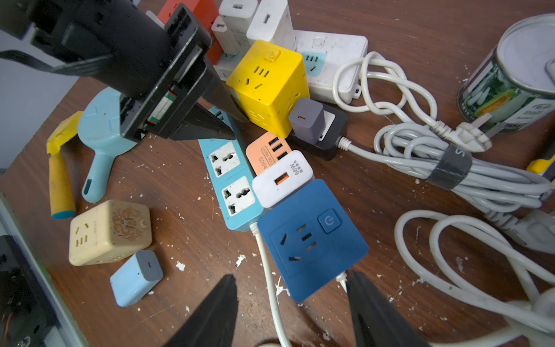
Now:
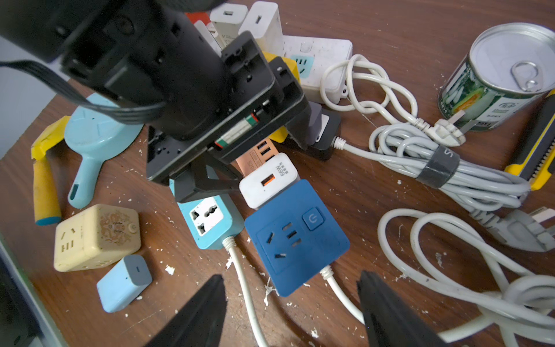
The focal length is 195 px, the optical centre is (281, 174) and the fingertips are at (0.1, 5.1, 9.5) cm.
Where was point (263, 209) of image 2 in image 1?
[276, 209]
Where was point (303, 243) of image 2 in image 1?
[319, 247]
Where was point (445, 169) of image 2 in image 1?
[458, 169]
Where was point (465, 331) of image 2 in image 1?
[488, 342]
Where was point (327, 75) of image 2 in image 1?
[340, 74]
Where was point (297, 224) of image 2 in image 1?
[312, 226]
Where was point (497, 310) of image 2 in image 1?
[528, 323]
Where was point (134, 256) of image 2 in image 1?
[146, 252]
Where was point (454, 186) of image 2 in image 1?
[468, 187]
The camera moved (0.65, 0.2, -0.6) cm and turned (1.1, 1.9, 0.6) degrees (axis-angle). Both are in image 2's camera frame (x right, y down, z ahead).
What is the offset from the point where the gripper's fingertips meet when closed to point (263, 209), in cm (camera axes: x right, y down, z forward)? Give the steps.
Match in image 1: (276, 209)
Lens distortion: small
Without the rotation = (276, 209) rotated by (-1.1, -1.9, -0.6) degrees = (270, 213)
Disparity in x = 270 - 263 = 7 px, too small to triangulate
Depth ≈ 15.6 cm
Right of the camera ≈ -1.5 cm
Down from the camera ≈ 2.6 cm
From the fingertips = (right, down, depth) - fingertips = (-1.5, 2.6, 15.6) - (0.1, 5.1, 9.5) = (-1.6, -2.5, 6.1) cm
Between the fingers? no
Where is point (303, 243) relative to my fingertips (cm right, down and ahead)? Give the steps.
Match in image 1: (319, 247)
Lens distortion: small
Without the rotation = (319, 247) rotated by (-1.1, -1.9, -0.6) degrees = (313, 250)
Disparity in x = 313 - 303 = 10 px
Pixels from centre = 313 - 281 = 32 px
Depth = (focal length · move right - pixels from centre · move ahead) / disparity = (195 · 0.65 - 32 · (-0.6)) / 10 = (126.75 - (-19.2)) / 10 = 145.95 / 10 = 14.6 cm
Right of the camera ≈ 1.6 cm
Down from the camera ≈ 4.8 cm
From the fingertips = (right, down, depth) - fingertips = (1.6, 4.8, 14.6) - (0.1, 5.1, 9.5) = (1.5, -0.3, 5.1) cm
Between the fingers? no
